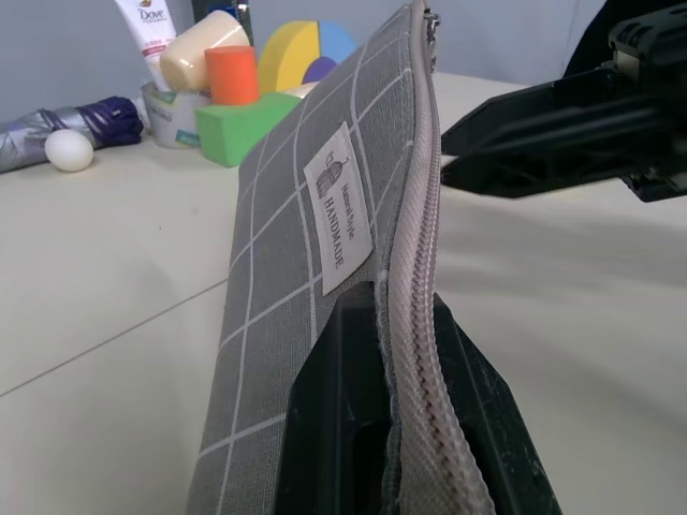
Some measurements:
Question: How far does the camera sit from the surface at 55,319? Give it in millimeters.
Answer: Approximately 232 millimeters.

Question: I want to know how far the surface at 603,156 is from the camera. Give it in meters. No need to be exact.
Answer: Approximately 0.14 meters.

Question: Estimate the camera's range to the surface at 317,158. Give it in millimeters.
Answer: Approximately 158 millimeters.

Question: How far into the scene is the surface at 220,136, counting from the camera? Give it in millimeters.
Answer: Approximately 413 millimeters.

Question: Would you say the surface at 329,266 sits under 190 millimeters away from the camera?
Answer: Yes.

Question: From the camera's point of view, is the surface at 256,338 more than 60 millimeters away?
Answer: Yes.

